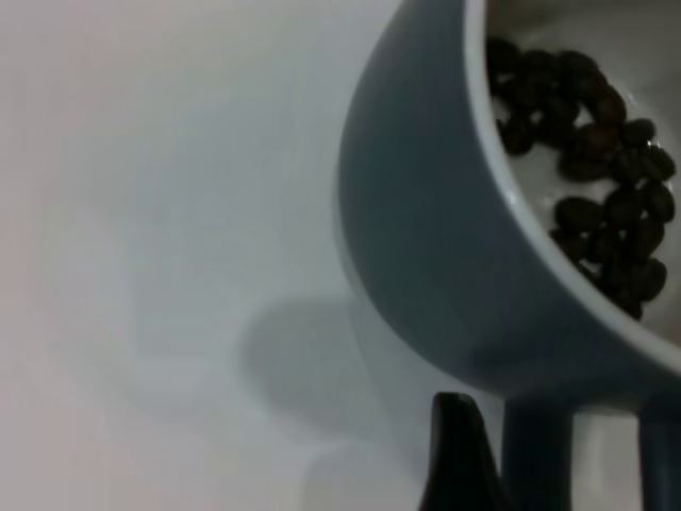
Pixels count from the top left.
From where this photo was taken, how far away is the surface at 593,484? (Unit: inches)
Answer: It's roughly 6.1 in from the lens.
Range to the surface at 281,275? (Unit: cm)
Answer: Close to 15.1 cm.
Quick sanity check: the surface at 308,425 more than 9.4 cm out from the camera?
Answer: Yep.
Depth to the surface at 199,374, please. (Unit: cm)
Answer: Somewhere near 14.7 cm.
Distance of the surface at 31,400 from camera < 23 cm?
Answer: Yep.
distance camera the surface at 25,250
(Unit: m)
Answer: The depth is 0.143 m.
